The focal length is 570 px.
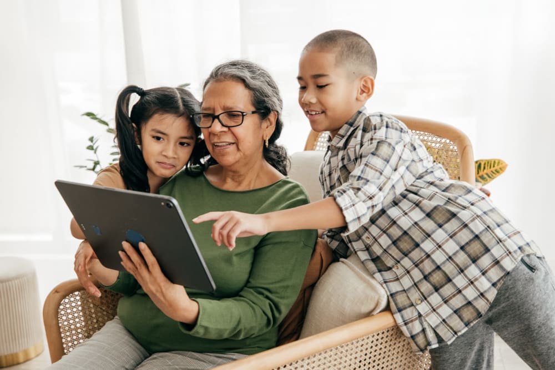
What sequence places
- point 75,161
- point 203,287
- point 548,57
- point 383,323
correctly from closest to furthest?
1. point 203,287
2. point 383,323
3. point 548,57
4. point 75,161

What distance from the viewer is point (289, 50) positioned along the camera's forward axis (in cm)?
291

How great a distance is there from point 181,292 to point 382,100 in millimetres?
1962

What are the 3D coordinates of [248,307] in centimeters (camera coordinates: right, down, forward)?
(-7, 28, 129)

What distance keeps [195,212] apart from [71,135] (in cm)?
212

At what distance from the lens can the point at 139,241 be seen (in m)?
1.08

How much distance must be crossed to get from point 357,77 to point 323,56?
0.11 meters

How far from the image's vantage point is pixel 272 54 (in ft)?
9.63

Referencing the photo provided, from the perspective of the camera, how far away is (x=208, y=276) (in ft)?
3.42

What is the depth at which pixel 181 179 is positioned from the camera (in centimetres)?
155

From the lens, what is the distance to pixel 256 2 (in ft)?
9.53

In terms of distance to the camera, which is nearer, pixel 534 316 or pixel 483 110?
pixel 534 316

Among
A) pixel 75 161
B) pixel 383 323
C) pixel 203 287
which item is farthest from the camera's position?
pixel 75 161

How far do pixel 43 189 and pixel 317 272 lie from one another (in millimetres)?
2442

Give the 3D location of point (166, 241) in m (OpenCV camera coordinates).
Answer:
(-0.20, 0.10, 1.03)

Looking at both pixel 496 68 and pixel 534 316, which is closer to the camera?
pixel 534 316

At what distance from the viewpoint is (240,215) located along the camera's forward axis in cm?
111

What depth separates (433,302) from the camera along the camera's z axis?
130 centimetres

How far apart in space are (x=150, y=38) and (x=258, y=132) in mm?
1750

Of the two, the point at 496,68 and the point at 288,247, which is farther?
the point at 496,68

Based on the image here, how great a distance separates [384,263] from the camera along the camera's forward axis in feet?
4.50

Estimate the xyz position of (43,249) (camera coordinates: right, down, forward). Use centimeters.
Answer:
(-142, 39, 348)

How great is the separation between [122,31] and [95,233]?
85.4 inches
